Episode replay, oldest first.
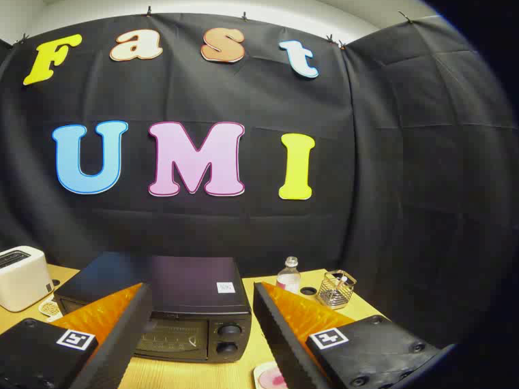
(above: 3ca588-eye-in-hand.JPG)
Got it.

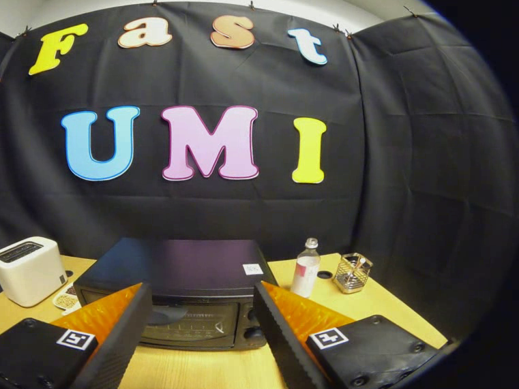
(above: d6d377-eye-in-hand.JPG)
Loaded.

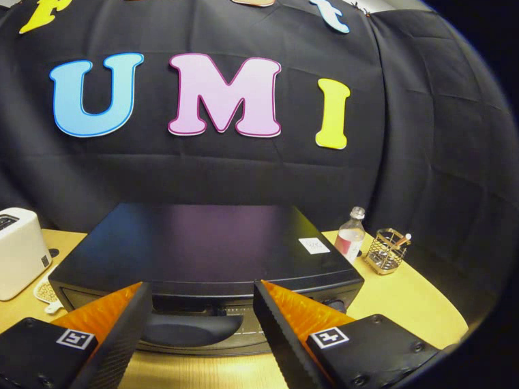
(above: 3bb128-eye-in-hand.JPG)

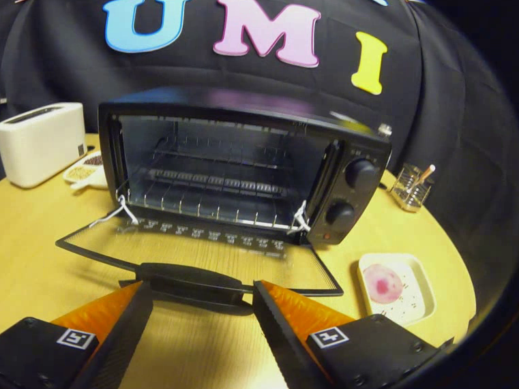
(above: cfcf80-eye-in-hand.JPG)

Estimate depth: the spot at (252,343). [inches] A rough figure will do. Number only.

7

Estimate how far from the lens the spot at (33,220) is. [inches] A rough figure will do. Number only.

9

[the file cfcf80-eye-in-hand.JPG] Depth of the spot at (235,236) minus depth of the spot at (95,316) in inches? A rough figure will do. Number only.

9

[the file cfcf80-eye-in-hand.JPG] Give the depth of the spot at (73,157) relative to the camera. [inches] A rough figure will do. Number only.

15

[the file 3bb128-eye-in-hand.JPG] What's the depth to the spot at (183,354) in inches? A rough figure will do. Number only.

9

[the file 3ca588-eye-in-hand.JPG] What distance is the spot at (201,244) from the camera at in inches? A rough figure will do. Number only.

32

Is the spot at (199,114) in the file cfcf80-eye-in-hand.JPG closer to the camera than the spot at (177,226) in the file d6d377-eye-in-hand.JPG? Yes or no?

yes

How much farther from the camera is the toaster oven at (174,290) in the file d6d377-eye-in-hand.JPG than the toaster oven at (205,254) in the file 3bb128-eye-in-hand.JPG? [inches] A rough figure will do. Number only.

2

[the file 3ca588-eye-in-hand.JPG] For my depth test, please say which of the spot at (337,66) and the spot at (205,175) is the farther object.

spot at (337,66)

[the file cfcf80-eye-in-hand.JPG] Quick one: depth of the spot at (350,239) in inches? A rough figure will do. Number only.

14

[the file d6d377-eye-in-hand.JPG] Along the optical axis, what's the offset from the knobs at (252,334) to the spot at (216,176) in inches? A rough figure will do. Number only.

20

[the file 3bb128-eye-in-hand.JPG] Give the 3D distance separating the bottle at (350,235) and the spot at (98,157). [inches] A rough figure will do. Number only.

28

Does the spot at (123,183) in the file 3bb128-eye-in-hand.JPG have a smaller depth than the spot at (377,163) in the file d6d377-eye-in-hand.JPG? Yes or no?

yes

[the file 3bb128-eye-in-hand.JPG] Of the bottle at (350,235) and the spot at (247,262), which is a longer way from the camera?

bottle at (350,235)

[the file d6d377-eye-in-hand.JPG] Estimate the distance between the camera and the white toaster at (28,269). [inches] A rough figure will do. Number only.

11

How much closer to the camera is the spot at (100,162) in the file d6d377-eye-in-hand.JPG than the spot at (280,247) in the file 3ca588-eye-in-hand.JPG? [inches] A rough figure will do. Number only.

11

